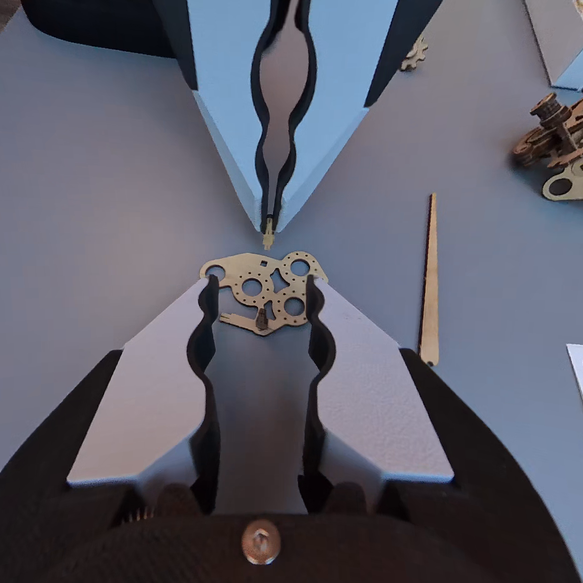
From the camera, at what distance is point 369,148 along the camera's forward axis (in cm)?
22.2

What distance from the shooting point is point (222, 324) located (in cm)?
16.0

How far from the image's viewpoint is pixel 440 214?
20.5cm

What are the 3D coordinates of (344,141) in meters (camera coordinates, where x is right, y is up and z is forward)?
(0.019, 0.055, 0.131)

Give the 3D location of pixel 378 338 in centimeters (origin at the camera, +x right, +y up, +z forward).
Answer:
(2.4, -1.4, 9.9)

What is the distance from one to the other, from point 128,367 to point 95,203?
13.7cm

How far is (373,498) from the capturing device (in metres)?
0.065

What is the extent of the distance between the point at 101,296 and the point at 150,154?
3.72 inches

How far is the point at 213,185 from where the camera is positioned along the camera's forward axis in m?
0.196

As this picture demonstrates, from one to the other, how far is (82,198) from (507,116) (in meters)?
0.280

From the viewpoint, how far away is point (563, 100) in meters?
0.264

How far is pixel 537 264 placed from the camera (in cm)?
19.7

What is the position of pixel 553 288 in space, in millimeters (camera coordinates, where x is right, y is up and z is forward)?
(138, 0, 191)

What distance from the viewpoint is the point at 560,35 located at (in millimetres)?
266

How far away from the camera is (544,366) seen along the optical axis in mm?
170
